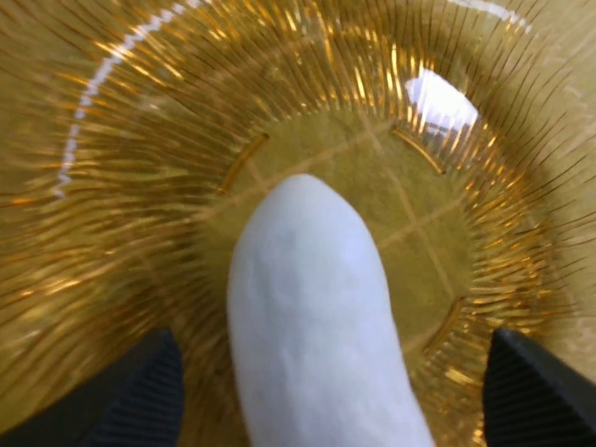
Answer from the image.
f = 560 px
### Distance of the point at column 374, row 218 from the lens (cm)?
21.2 cm.

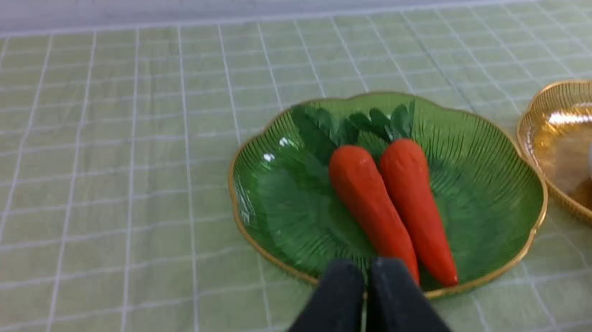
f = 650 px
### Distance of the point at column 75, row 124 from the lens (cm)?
64.2 cm.

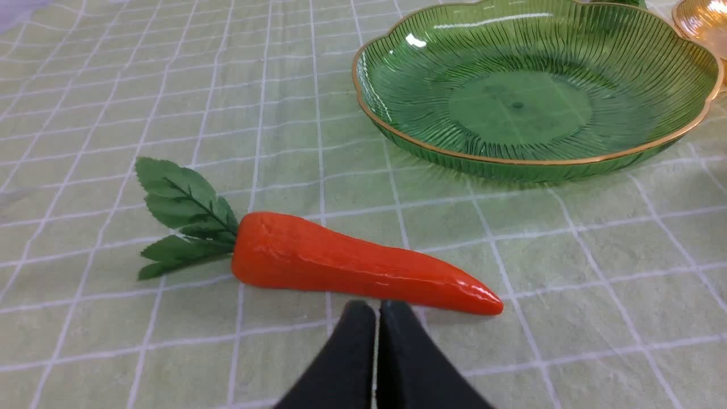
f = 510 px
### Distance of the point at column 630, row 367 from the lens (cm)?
23.0 cm.

